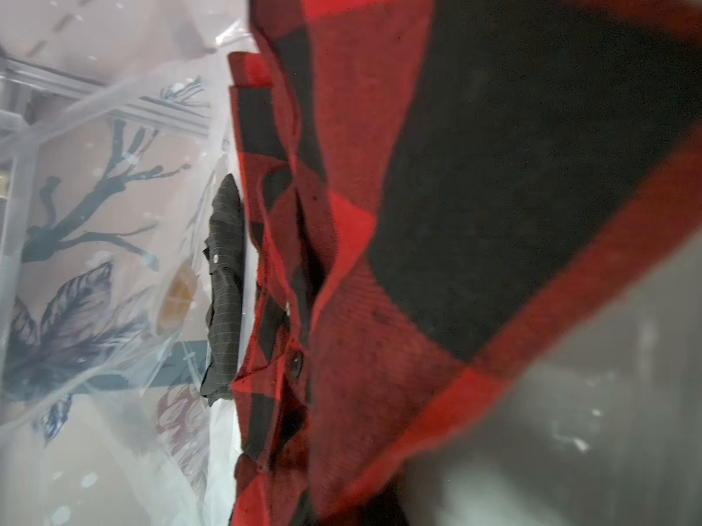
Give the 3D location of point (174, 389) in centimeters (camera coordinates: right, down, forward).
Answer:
(-38.0, 25.5, 63.1)

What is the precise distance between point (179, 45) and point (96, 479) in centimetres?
75.4

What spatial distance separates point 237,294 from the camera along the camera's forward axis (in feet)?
1.270

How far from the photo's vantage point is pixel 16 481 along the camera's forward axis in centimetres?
50.2

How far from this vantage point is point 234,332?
0.364 meters

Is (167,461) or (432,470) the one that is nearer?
(432,470)

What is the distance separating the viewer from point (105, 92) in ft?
1.858

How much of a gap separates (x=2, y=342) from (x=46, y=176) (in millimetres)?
280

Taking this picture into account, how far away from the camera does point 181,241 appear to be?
2.140 ft

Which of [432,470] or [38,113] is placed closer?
[432,470]

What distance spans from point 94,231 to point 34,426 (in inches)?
13.34

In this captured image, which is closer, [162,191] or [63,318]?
[63,318]

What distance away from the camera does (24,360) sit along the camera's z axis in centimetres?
51.5

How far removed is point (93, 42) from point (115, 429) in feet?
2.146

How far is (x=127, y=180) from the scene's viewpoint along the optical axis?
605 millimetres

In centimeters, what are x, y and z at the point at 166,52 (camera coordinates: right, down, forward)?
(-31.5, -33.6, 49.7)

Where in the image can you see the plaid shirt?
(382, 228)

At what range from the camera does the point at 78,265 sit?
0.559 m
